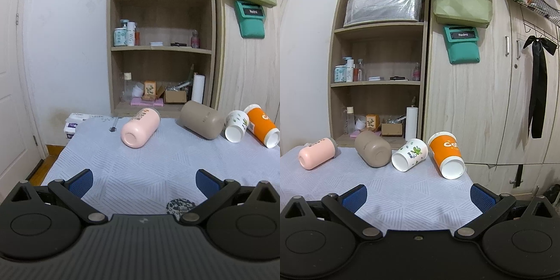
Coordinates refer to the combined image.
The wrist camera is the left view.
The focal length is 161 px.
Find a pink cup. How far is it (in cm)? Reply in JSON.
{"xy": [140, 131], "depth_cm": 32.8}
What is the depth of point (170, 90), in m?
0.853
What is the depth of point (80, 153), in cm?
33.1
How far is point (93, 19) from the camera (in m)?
0.869
